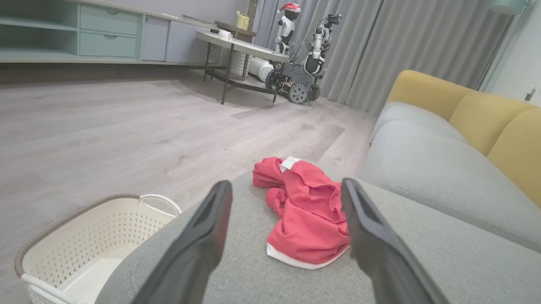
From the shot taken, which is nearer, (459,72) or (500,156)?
(500,156)

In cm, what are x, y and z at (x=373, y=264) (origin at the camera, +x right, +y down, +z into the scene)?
(2.8, 3.1, 7.3)

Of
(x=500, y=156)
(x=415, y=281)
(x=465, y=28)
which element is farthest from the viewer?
(x=465, y=28)

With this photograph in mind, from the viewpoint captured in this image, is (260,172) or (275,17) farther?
(275,17)

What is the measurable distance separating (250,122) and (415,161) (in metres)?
1.27

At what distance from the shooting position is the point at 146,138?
135.5 centimetres

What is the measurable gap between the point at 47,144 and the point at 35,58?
72.8 centimetres

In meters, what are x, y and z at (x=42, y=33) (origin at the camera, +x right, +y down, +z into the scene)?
(-1.334, -0.694, 1.653)

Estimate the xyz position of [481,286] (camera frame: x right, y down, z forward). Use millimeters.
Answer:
(286, 183, 344)

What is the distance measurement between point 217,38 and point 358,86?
2.24 m

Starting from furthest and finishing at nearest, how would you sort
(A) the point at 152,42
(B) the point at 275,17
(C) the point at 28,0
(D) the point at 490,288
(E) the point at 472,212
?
(B) the point at 275,17
(A) the point at 152,42
(C) the point at 28,0
(E) the point at 472,212
(D) the point at 490,288

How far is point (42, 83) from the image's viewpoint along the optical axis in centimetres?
165.7

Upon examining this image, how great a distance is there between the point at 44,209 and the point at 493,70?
12.653ft

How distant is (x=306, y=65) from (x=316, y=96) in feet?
1.53

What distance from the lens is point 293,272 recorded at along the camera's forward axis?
309 millimetres

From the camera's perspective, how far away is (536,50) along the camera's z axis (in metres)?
2.07

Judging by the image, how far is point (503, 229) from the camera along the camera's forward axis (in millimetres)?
652

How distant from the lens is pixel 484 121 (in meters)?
1.72

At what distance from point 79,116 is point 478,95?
2722mm

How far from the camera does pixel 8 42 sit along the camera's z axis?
153.3 cm

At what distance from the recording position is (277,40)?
11.905 feet

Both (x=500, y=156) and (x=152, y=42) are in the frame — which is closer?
(x=500, y=156)

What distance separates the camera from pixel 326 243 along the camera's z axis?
12.96 inches
